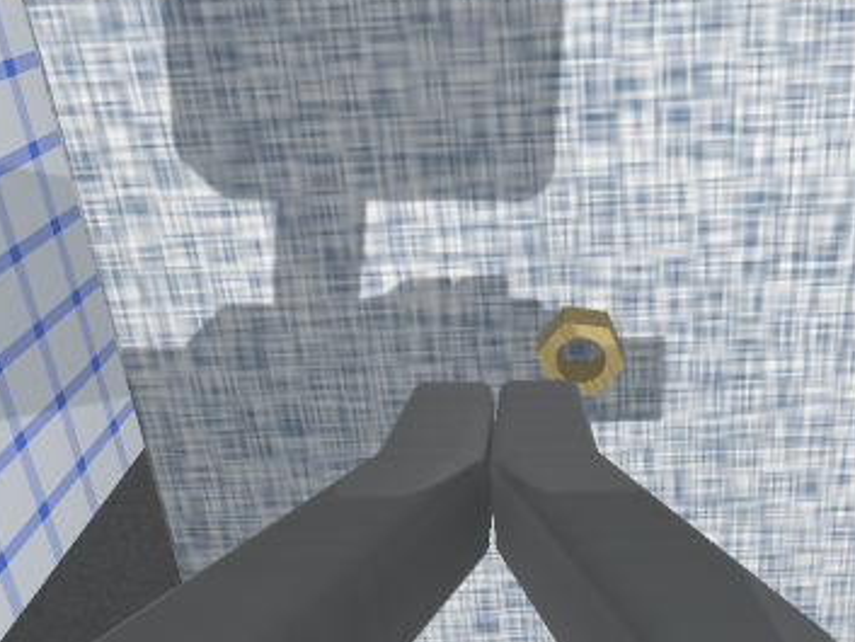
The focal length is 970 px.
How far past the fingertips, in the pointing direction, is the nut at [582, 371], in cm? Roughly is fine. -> 8 centimetres.
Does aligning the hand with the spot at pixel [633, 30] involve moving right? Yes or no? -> Yes.
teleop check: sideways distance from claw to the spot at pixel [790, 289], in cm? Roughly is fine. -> 6 centimetres right.
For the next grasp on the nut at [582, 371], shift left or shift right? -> Right.
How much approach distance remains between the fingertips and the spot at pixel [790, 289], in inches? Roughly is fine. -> 3 inches.
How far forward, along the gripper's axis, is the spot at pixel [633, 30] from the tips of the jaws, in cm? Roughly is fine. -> 8 centimetres.
